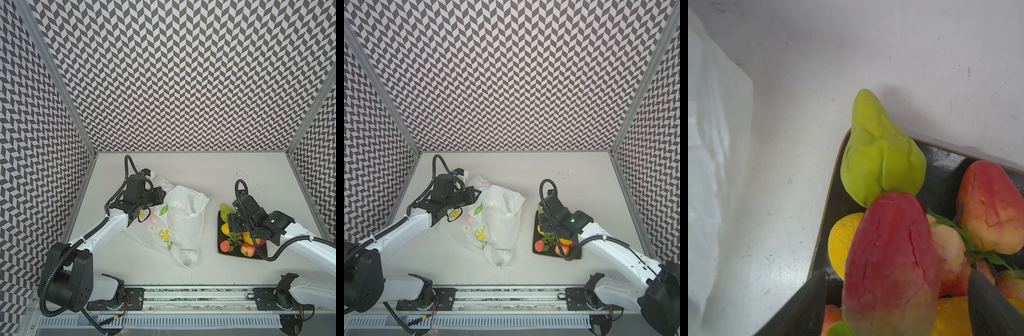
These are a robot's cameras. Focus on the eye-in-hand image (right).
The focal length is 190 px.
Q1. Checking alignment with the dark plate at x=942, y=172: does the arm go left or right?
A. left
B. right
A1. B

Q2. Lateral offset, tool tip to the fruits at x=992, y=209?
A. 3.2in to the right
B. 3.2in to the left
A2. A

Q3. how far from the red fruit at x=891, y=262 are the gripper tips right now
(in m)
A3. 0.013m.

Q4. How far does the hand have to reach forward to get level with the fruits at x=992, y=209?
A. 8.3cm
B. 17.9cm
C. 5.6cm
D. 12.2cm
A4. C

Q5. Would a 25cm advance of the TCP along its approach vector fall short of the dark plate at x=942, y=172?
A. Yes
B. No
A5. B

